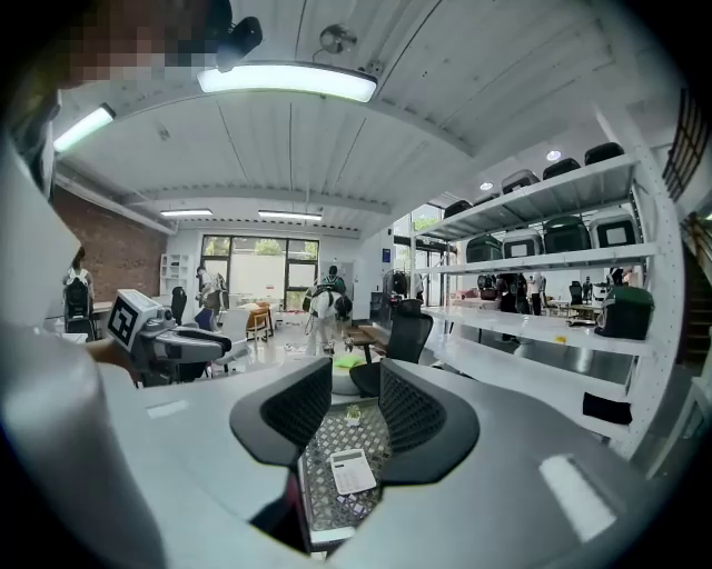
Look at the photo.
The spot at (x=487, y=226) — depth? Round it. approx. 1.35m
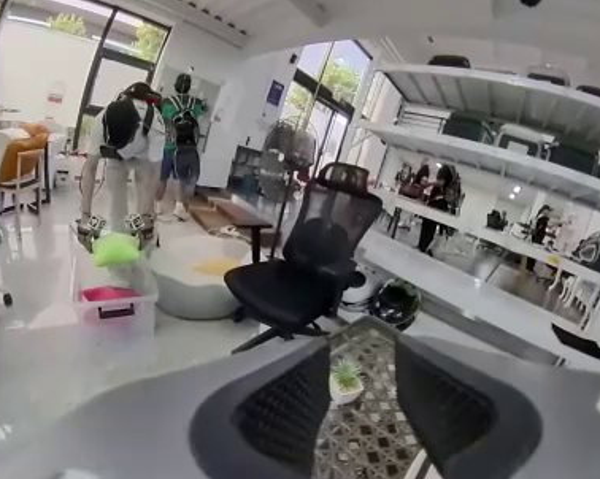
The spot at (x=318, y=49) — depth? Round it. approx. 4.66m
